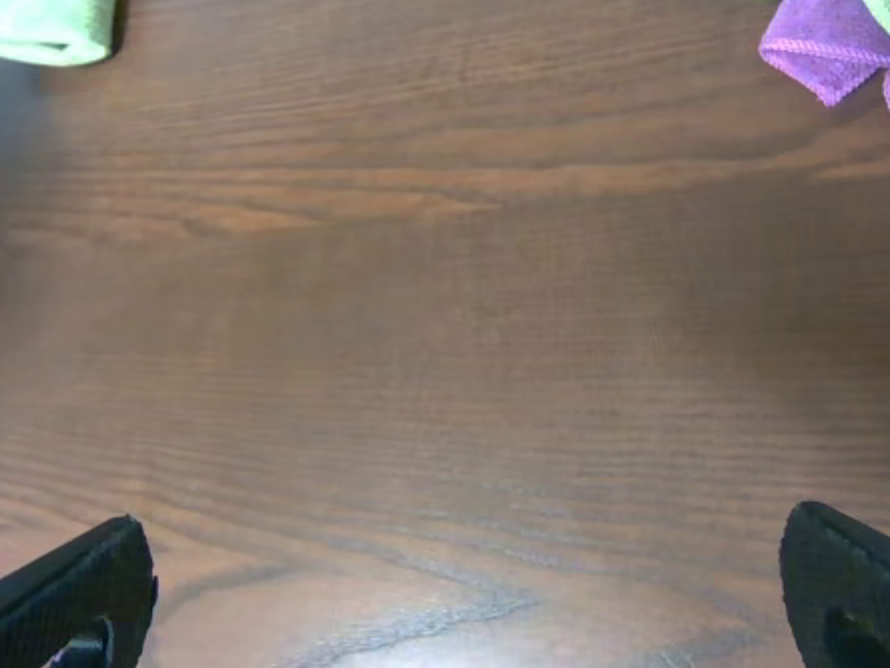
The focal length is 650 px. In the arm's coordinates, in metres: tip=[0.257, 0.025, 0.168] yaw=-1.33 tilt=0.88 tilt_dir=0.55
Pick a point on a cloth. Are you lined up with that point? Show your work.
Cloth: at (828, 47)
Going straight down, the gripper lands at: (616, 583)
Gap right in the image ≈ 0.111 m
Gap up in the image ≈ 0.211 m
Image right, in the arm's axes = (cos(yaw), sin(yaw)) = (cos(-1.33), sin(-1.33)) = (0.238, -0.971)
Image up, in the arm's axes = (-sin(yaw), cos(yaw)) = (0.971, 0.238)
Move = gap right × image right + gap up × image up = 0.111 × (0.238, -0.971) + 0.211 × (0.971, 0.238) = (0.231, -0.058) m
Target = tip + move = (0.257, 0.025) + (0.231, -0.058) = (0.488, -0.033) m
Distance to move = √(0.231² + (-0.058)²) = 0.238 m
Lined up (within 0.02 m)? 0.238 ≥ 0.02, so no
